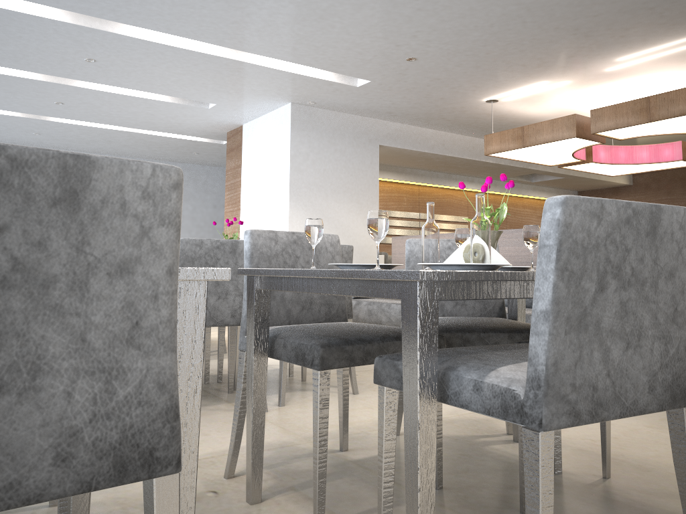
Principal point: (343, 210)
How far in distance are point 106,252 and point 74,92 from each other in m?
6.39

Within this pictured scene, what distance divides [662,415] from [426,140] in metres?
5.46

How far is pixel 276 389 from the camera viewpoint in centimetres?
311

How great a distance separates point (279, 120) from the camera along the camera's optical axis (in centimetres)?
688

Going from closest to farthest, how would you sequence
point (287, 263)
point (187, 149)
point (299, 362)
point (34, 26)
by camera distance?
point (299, 362)
point (287, 263)
point (34, 26)
point (187, 149)

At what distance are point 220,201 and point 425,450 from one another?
10.2m

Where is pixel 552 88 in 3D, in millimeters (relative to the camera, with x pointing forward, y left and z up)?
(6036, -2134, 1249)

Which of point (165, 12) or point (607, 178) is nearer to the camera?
point (165, 12)

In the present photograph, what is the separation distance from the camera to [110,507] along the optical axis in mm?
1566

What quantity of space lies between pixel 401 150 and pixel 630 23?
3.56 m

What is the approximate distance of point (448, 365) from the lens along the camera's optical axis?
45.4 inches

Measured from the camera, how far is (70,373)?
0.66 metres

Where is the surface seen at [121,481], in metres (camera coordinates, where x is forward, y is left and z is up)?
(0.69, 0.26, -0.31)

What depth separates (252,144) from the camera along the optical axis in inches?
293

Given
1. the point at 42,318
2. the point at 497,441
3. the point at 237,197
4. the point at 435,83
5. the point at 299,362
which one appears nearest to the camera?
the point at 42,318

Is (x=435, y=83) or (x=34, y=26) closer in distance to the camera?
(x=34, y=26)

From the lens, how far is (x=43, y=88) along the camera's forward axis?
245 inches

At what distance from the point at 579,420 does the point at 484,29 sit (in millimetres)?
4077

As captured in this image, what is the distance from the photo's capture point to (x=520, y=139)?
609cm

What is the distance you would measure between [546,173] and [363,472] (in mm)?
8254

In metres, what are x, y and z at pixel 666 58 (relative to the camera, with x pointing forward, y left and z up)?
(5.17, -2.82, 1.33)

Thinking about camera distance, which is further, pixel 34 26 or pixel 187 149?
pixel 187 149

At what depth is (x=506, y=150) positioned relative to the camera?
245 inches
